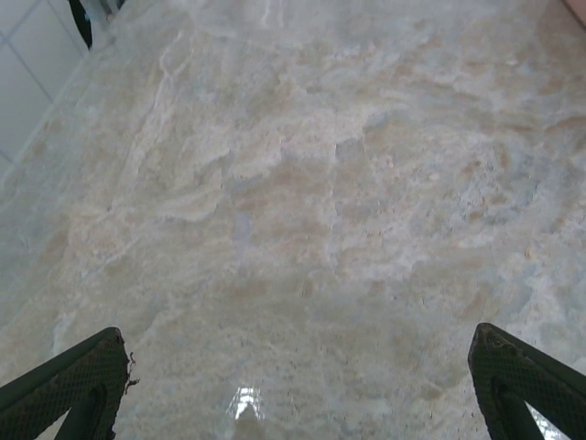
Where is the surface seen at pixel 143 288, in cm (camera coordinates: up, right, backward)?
(-3.4, -7.8, -18.8)

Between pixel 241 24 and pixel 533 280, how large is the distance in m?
0.307

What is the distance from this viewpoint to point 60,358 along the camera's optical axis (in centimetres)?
7.4

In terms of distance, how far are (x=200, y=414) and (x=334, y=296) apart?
78 millimetres

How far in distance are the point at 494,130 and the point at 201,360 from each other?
21.1 cm

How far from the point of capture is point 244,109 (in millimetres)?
258

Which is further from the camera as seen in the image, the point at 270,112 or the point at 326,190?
the point at 270,112

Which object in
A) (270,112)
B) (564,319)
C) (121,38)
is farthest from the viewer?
(121,38)

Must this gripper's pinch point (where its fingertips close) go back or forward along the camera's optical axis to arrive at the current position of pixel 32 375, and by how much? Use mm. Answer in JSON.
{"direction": "back", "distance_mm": 27}

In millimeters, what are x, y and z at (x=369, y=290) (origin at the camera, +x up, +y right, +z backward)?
(-32, 37, -172)

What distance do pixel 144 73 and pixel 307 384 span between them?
278 millimetres

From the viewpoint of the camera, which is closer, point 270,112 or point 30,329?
point 30,329

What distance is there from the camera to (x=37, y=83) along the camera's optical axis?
0.348m

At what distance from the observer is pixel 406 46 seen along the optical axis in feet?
0.904

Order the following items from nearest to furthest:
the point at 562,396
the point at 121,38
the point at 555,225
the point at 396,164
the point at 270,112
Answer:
1. the point at 562,396
2. the point at 555,225
3. the point at 396,164
4. the point at 270,112
5. the point at 121,38

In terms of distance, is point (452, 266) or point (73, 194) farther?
point (73, 194)

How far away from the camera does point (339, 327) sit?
0.538 ft

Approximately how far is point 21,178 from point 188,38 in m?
0.183

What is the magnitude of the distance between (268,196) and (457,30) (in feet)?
0.682

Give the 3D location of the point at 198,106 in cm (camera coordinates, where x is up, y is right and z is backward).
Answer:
(8.7, -7.0, -26.7)

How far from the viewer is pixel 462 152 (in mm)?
211

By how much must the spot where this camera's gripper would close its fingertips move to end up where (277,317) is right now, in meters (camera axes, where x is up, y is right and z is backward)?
(-0.012, -0.008, -0.075)

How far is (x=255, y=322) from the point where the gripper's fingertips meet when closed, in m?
0.078

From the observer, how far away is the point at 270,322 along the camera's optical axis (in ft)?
0.556

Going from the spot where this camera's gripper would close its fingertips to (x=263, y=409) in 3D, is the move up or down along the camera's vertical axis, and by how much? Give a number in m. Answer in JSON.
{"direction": "down", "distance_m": 0.045}

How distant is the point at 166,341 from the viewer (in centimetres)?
17.1

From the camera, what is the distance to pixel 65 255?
0.207m
